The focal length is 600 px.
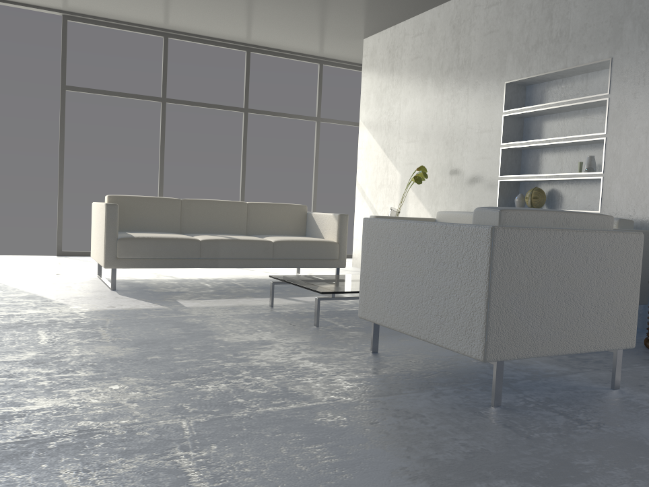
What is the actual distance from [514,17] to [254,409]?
3.90 m

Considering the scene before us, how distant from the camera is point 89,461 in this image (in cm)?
141

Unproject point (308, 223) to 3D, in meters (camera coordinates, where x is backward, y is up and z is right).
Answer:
(-5.32, 0.18, -0.14)

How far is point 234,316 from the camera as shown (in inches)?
131

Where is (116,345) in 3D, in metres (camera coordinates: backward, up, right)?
(-2.53, -0.43, -0.89)

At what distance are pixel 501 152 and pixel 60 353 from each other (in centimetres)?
353

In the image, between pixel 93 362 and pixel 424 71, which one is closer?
pixel 93 362

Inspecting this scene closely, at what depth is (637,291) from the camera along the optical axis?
2230mm

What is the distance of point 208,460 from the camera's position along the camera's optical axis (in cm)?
145

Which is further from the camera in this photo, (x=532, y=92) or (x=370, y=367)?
(x=532, y=92)

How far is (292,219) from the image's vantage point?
5.28 metres

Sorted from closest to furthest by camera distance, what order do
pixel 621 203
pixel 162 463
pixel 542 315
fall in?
pixel 162 463 → pixel 542 315 → pixel 621 203

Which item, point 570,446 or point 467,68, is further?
point 467,68

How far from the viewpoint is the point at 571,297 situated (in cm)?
207

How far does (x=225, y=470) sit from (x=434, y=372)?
1.16m

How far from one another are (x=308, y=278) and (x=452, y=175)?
2.07 meters

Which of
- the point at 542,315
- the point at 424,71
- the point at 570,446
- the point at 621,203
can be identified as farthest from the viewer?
the point at 424,71

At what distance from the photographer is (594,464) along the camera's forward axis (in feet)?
5.05

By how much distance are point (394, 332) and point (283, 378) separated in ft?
3.50

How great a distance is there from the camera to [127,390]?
195cm

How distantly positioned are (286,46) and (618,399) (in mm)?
5833

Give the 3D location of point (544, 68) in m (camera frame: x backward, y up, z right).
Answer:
(-4.29, 1.25, 1.58)

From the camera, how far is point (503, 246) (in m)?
1.91
